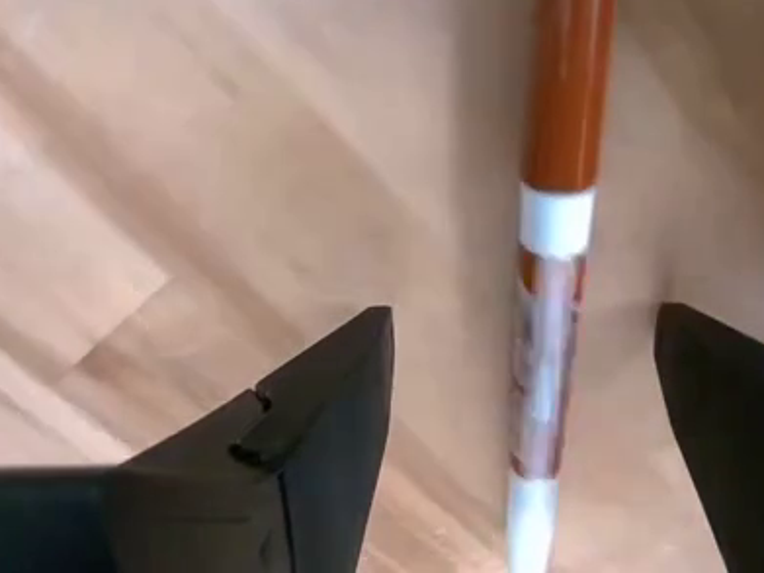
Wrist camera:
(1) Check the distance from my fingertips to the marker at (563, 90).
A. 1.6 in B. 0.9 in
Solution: A. 1.6 in
